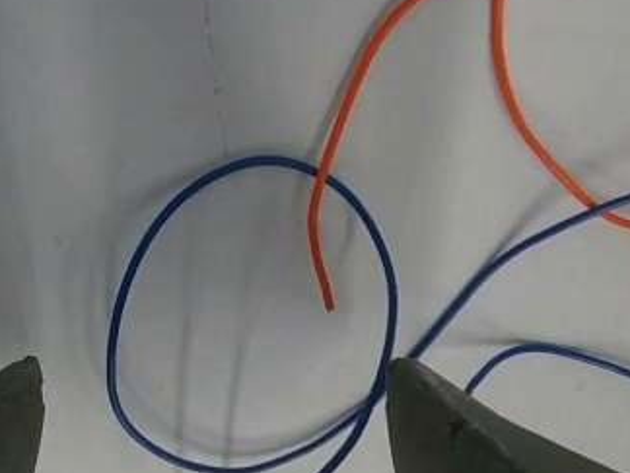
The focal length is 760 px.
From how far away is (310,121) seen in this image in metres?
0.15

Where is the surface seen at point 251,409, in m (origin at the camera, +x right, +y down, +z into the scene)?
(-0.014, 0.039, 0.168)

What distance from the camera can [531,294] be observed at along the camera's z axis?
17.6 centimetres

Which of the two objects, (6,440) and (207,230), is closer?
(6,440)

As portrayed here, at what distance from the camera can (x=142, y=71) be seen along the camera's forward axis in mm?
134

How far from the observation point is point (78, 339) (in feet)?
0.49

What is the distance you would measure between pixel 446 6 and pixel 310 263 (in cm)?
5.5

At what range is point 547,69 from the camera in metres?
0.15

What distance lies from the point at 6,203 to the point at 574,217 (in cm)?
11.6

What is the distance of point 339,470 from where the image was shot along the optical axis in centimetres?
18.2

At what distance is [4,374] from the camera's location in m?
0.13

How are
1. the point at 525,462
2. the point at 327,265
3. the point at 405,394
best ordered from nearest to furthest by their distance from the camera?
the point at 525,462, the point at 405,394, the point at 327,265

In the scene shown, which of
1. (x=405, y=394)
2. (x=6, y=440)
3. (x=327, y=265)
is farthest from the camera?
(x=327, y=265)

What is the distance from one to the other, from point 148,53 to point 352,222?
5.3 centimetres

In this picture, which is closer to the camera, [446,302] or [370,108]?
[370,108]

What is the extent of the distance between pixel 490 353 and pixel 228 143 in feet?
0.26

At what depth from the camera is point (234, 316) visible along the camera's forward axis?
0.16 m

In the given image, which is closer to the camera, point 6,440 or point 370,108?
point 6,440

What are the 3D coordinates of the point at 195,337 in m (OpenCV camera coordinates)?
(-0.025, 0.021, 0.157)

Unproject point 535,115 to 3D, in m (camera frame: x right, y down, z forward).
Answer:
(0.043, -0.024, 0.158)

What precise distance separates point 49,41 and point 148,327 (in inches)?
2.33

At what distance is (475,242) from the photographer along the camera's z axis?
166mm

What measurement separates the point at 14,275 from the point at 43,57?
0.04 meters
